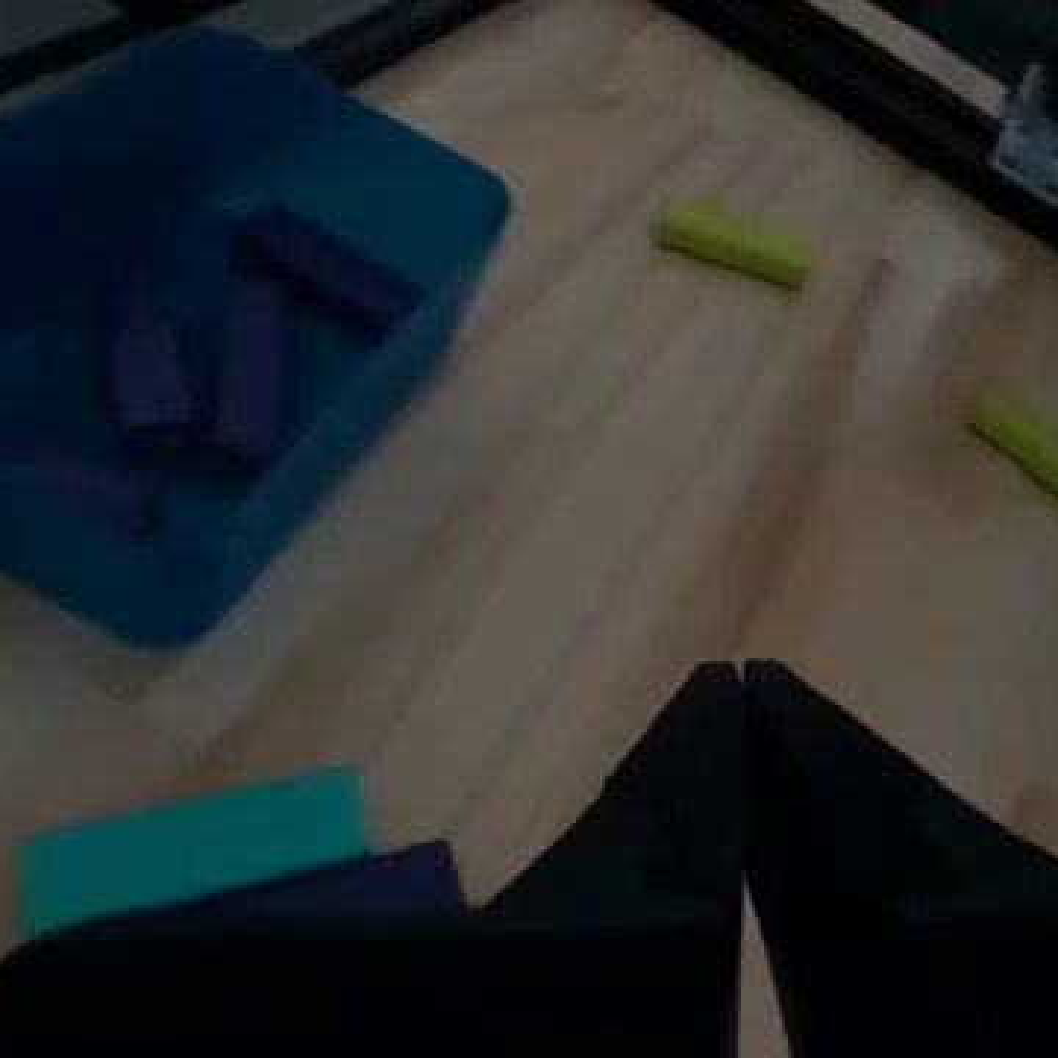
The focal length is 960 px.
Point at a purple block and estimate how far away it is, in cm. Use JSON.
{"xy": [257, 357], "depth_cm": 31.3}
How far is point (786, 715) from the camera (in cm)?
8.8
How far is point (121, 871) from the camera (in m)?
0.222
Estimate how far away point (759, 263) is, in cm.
45.2
